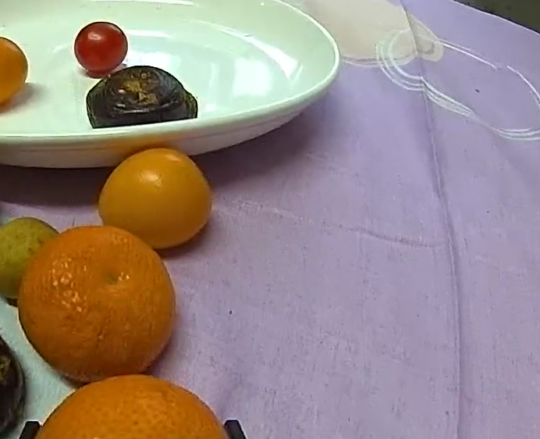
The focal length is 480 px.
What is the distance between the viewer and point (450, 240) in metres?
0.20

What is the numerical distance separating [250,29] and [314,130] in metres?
0.11

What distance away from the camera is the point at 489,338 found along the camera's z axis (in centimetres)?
16.7

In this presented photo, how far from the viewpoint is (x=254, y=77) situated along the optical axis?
27.2cm

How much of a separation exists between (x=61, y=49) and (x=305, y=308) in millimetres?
233

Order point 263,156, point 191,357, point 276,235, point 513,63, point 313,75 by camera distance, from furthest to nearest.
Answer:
point 513,63 > point 313,75 > point 263,156 > point 276,235 > point 191,357

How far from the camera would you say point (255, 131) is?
0.20 metres

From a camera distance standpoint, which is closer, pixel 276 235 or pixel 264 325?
pixel 264 325

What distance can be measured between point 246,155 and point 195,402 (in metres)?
0.15

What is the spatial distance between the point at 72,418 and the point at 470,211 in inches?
7.95

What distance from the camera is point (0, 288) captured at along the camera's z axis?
0.439 ft

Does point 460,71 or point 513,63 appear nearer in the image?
point 460,71

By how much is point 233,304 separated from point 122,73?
0.369 ft

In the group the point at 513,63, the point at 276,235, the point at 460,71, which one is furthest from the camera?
the point at 513,63

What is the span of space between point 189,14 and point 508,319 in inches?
11.15

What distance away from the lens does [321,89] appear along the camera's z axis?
0.684 feet

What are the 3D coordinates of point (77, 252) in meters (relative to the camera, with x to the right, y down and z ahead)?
(-0.050, 0.008, 0.119)

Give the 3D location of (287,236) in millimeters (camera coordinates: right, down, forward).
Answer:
(7, 6, 188)

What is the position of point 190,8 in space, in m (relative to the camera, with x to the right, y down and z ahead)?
(-0.048, -0.157, 0.331)

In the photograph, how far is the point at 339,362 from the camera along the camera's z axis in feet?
0.49

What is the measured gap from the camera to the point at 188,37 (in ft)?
1.01

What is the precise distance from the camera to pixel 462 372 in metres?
0.15

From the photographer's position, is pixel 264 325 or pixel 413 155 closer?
pixel 264 325
